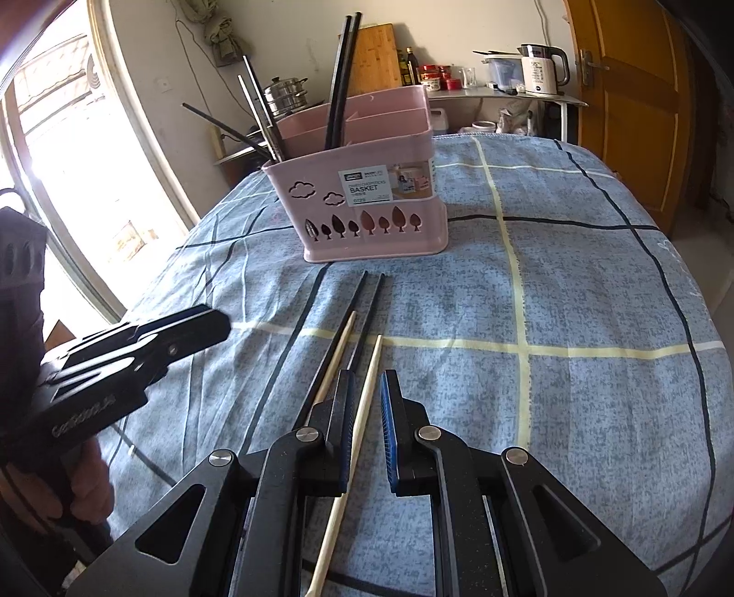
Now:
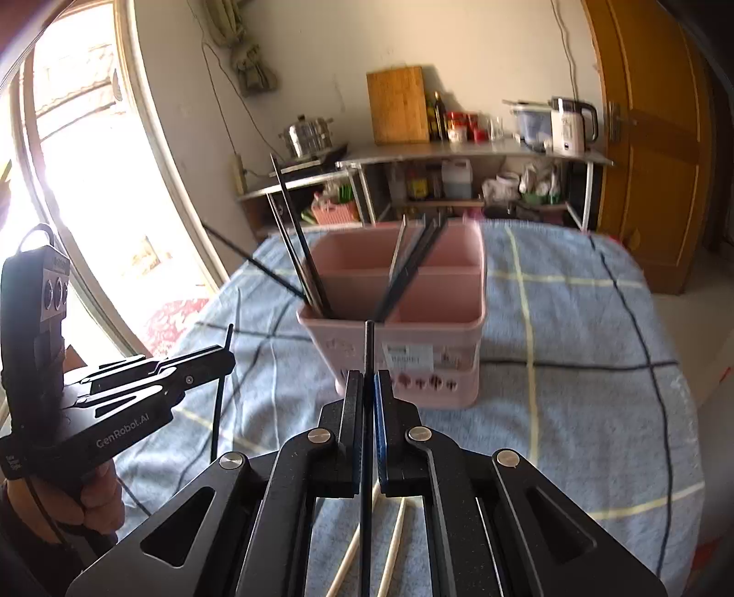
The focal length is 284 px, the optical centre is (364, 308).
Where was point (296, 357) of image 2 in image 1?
[267, 242]
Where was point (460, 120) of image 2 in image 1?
[433, 72]
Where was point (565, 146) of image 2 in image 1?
[537, 87]
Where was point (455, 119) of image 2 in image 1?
[428, 71]
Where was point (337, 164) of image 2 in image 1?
hidden
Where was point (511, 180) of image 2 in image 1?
[487, 126]
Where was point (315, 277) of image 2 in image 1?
[280, 141]
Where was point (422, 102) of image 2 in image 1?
[395, 57]
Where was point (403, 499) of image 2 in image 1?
[374, 338]
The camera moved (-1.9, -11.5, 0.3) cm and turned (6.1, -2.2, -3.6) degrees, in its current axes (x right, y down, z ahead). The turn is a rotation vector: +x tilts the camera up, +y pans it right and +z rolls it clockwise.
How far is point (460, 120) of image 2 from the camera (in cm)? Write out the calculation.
In image 1: (433, 72)
Lens distortion: too large to triangulate
Estimated depth ≈ 113.4 cm
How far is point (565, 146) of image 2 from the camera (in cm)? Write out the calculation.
In image 1: (537, 87)
Lens distortion: too large to triangulate
Estimated depth ≈ 74.3 cm
